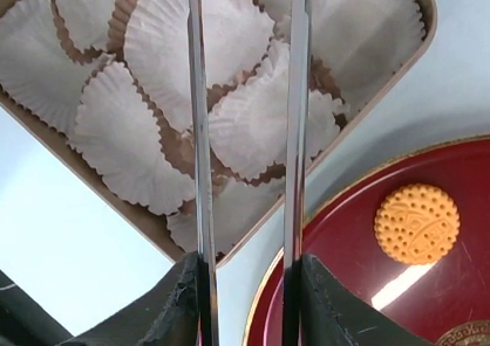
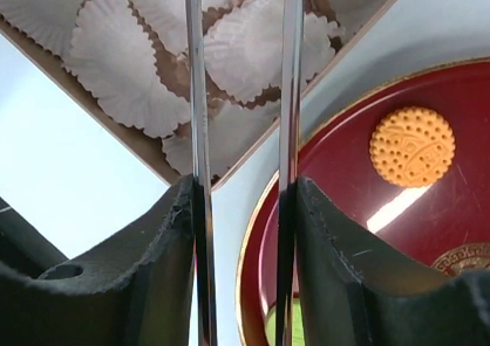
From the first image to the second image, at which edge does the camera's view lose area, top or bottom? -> Top
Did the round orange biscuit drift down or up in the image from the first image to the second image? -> Up
